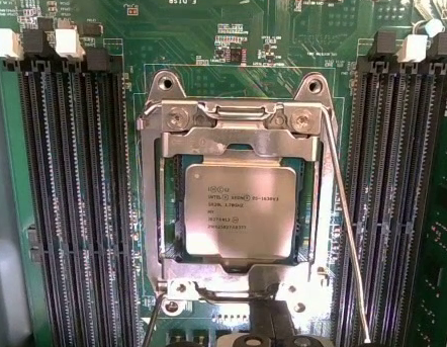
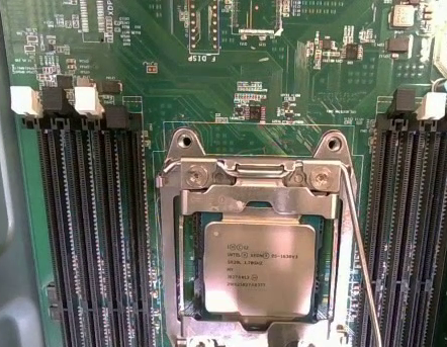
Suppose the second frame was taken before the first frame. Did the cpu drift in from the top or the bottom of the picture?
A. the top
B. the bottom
B.
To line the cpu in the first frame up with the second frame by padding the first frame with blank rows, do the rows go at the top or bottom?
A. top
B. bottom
A.
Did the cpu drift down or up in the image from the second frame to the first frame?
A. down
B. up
B.
